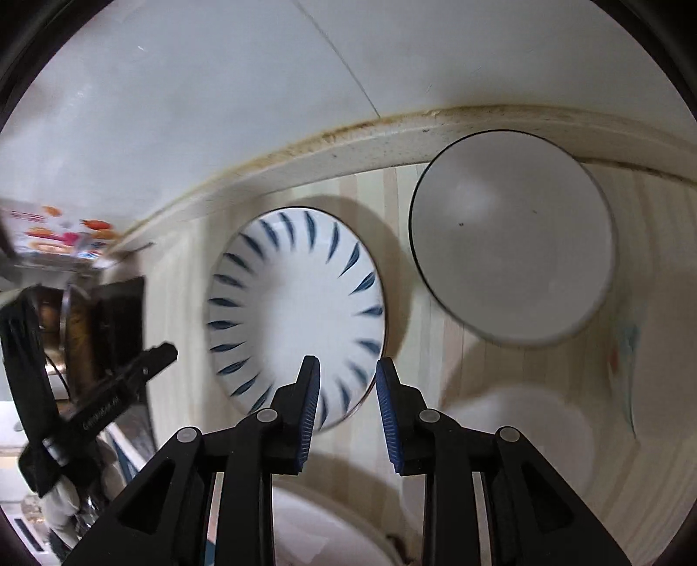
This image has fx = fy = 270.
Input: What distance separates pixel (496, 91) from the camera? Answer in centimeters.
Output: Depth: 11.3 cm.
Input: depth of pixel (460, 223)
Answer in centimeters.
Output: Around 17.4 cm.
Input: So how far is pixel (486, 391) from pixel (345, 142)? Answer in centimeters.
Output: Estimated: 21.2 cm.
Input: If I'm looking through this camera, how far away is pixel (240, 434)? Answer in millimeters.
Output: It's about 65 mm away.
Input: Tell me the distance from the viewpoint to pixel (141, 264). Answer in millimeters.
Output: The depth is 399 mm.
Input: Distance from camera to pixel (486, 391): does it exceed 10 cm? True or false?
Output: True.
